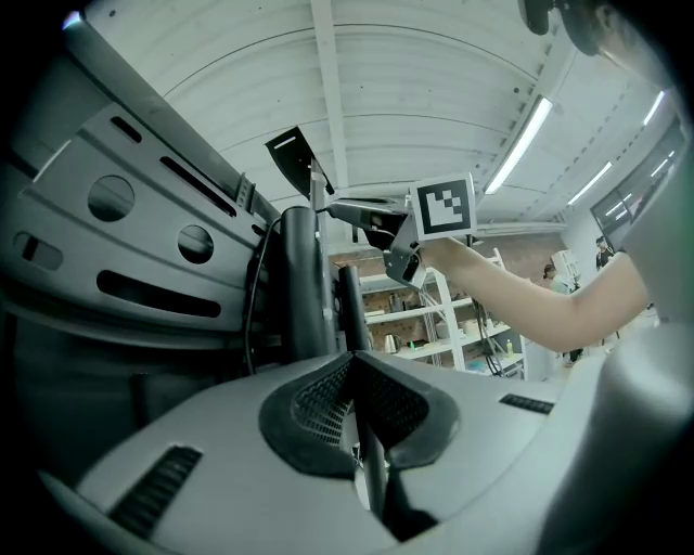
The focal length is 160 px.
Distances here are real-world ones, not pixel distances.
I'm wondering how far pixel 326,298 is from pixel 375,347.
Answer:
2.14 meters
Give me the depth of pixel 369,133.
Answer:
1.23 meters
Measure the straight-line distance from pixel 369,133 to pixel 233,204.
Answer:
1.67 meters
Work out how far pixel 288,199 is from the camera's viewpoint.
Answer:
1.84 meters
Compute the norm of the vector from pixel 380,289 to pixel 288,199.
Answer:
1.73 meters
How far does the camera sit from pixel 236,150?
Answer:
1.12 meters
